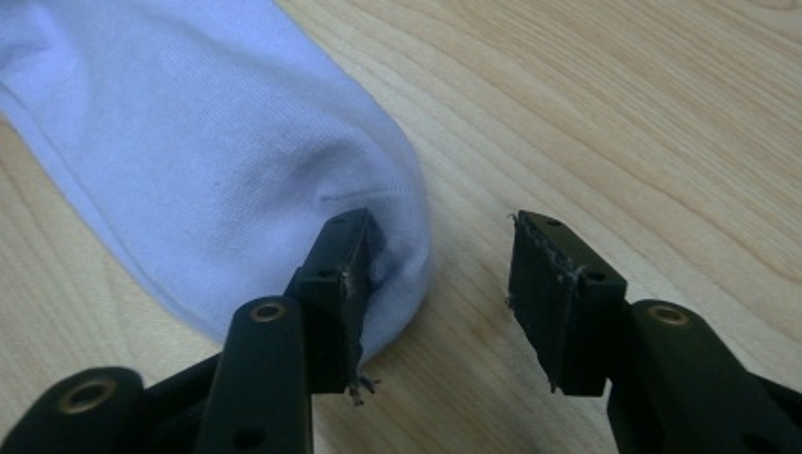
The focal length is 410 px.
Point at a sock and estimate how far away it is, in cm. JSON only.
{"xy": [207, 137], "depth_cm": 9.3}
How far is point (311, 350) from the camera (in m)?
0.07
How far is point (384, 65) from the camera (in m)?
0.14
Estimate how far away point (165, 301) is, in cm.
10.1
